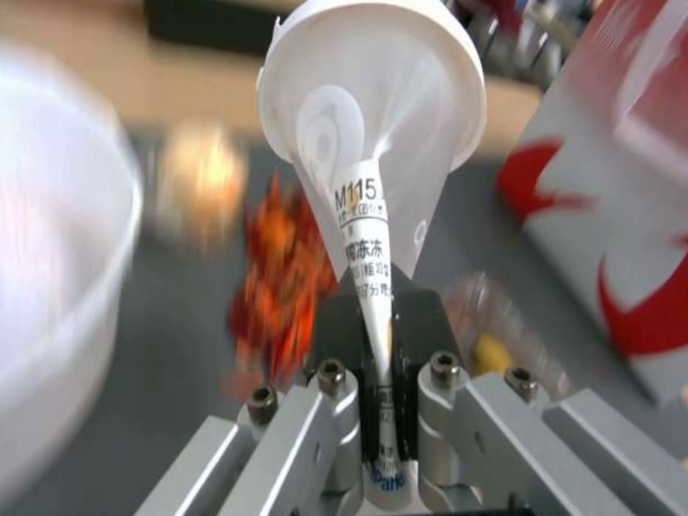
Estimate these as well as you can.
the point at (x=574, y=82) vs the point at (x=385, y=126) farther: point at (x=574, y=82)
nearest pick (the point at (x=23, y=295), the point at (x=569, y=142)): point at (x=23, y=295)
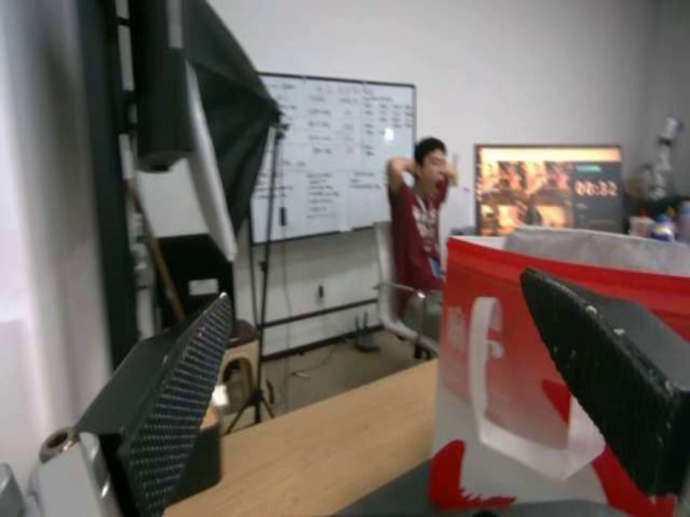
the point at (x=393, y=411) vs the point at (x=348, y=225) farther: point at (x=348, y=225)
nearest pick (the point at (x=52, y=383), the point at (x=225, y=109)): point at (x=52, y=383)
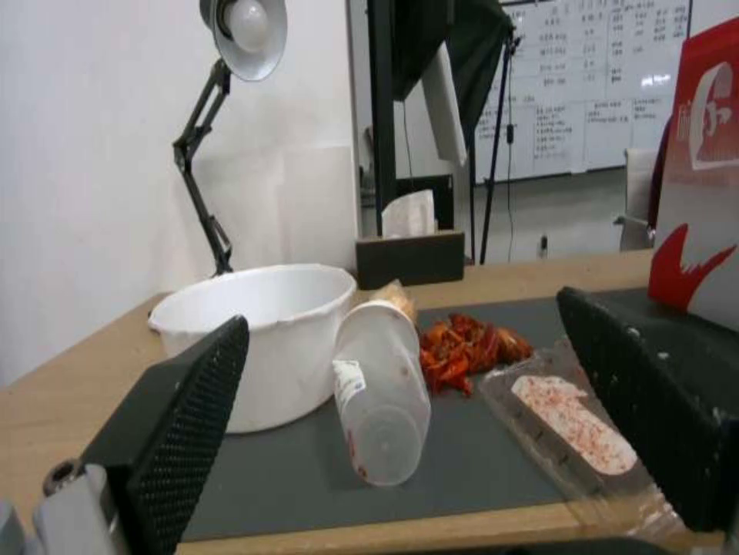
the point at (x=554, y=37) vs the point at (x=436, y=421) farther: point at (x=554, y=37)
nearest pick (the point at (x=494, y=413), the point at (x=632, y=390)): point at (x=632, y=390)
